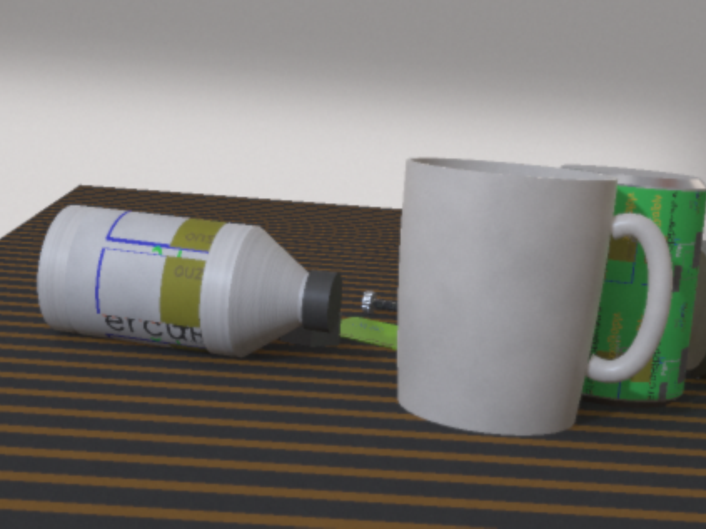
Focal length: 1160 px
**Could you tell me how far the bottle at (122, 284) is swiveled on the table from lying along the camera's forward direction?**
about 78 deg

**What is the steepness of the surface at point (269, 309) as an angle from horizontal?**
about 82 deg

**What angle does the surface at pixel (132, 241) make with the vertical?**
about 43 deg

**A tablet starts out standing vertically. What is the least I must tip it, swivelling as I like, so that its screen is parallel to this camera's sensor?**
about 9 deg

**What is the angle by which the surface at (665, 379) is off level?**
about 90 deg

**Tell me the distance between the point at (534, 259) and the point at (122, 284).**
about 8.1 inches

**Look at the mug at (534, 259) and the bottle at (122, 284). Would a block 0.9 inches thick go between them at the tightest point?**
yes

